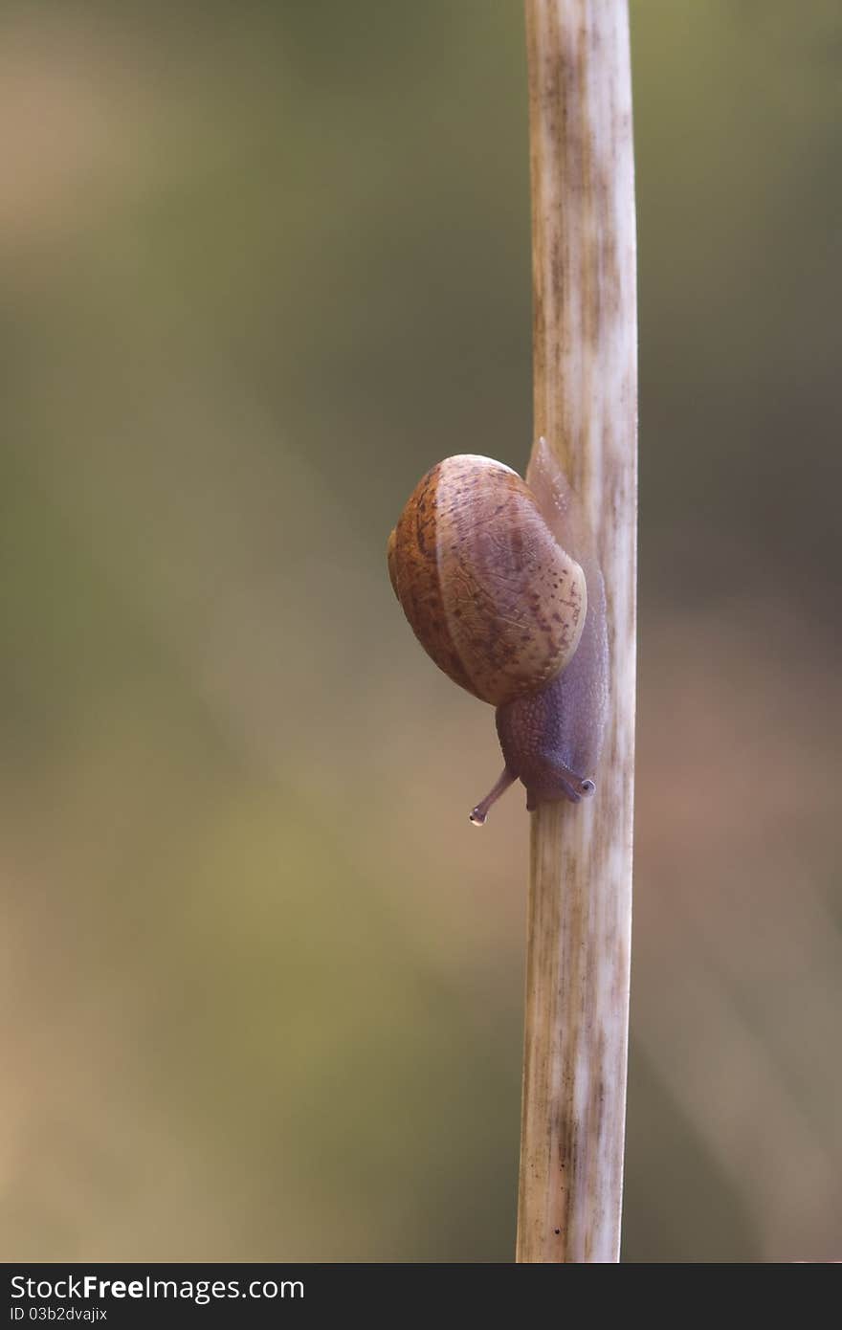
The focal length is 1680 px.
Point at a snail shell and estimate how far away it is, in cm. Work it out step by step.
Location: (487, 579)
Edges: (439, 464), (529, 693)
Apparent size = sqrt((529 - 439)**2 + (693 - 464)**2) = 246 px
Physical size ~ 1.5 cm
Depth = focal length * physical size / apparent size = 1680 * 1.5 / 246 = 10.2 cm
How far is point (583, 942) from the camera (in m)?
0.105
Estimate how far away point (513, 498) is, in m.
0.103
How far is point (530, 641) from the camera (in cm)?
10.2
